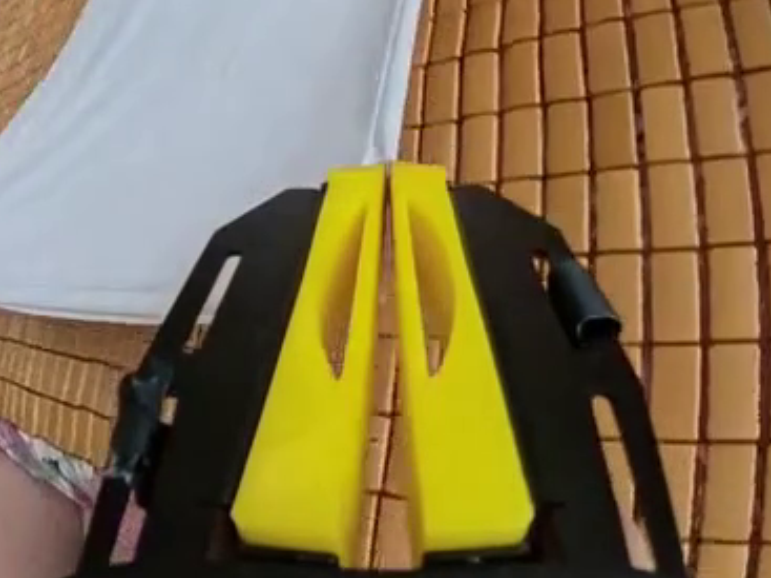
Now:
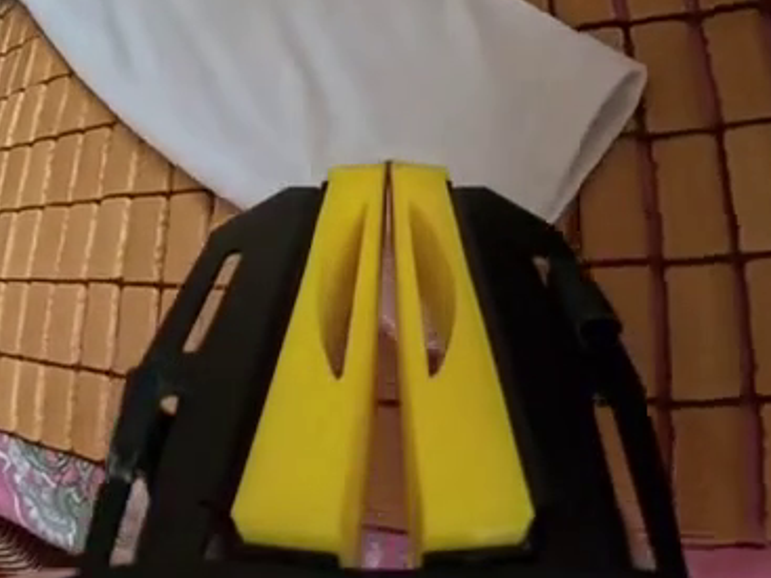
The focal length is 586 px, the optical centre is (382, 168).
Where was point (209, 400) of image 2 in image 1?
on the gripper
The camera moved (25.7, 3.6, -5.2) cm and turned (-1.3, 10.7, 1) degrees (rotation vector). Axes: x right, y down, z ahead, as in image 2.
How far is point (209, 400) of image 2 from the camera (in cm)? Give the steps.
Same point in image 1: it moves with the camera, so can't triangulate
Depth ≈ 7.0 cm
